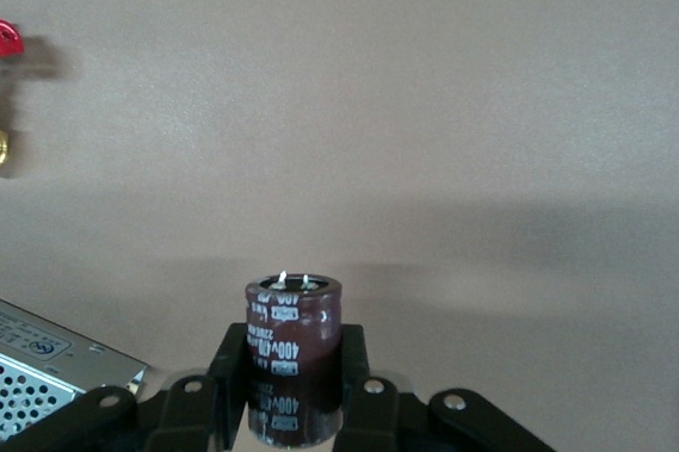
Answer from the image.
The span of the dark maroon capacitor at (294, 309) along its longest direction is 2 inches.
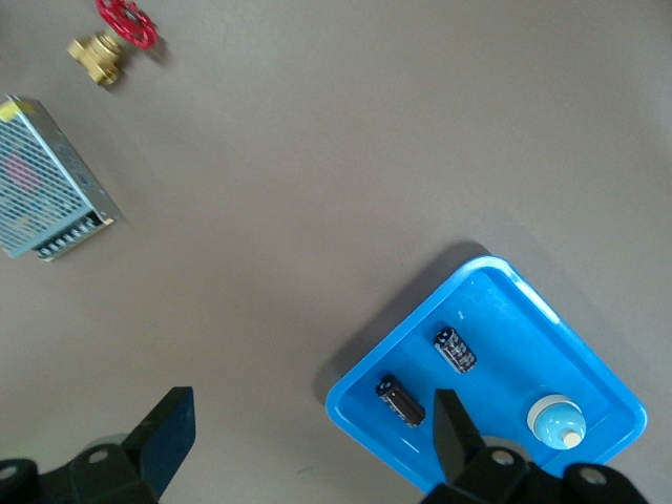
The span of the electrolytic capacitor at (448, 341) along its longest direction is 2 inches.
